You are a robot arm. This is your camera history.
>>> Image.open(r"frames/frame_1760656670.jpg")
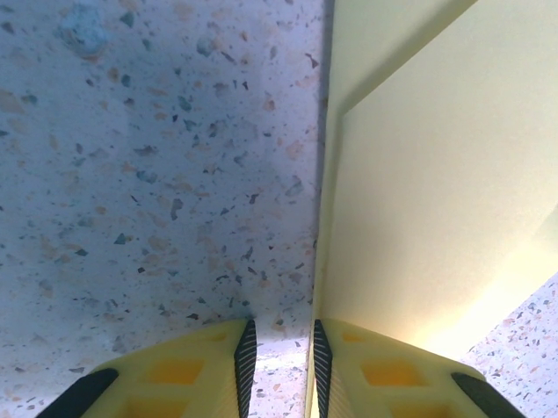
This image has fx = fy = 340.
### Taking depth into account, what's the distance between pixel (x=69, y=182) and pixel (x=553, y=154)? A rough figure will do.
~5 inches

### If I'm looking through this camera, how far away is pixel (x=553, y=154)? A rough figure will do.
4 inches, roughly.

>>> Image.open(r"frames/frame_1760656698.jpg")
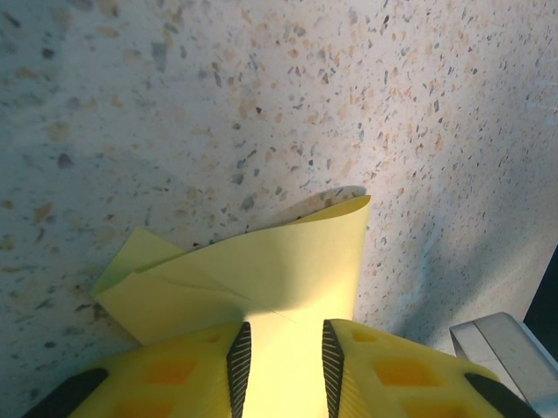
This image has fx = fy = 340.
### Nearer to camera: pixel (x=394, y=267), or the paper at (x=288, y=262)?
Pretty sure it's the paper at (x=288, y=262).

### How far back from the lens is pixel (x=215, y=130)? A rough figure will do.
Maybe 3 inches.

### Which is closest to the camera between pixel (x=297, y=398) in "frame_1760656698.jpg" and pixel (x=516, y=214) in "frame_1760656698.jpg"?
Pixel (x=297, y=398) in "frame_1760656698.jpg" is closer.

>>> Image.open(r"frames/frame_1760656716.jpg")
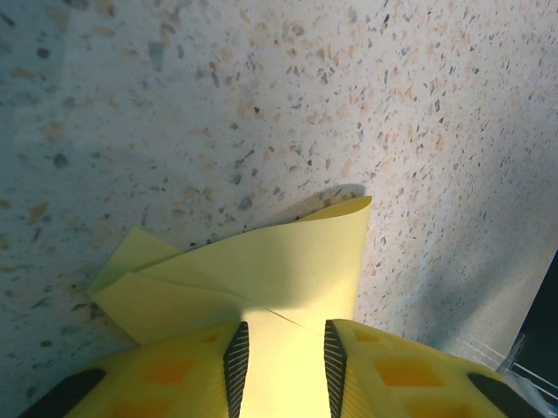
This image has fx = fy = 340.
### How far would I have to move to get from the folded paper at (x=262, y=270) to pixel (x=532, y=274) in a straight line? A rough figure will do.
About 18 inches apart.

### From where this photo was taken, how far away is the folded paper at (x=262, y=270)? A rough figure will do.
About 3 inches from the camera.

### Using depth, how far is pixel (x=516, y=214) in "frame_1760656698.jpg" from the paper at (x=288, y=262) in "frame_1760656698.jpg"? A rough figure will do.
Approximately 10 inches.

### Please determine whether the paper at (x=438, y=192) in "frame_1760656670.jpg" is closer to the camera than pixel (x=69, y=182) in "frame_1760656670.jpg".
no

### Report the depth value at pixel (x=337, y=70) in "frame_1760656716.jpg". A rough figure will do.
I'd estimate 3 inches.

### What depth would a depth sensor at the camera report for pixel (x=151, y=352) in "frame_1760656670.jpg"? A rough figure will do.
Depth: 3 inches.

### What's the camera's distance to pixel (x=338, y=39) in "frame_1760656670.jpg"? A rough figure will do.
Its depth is about 3 inches.

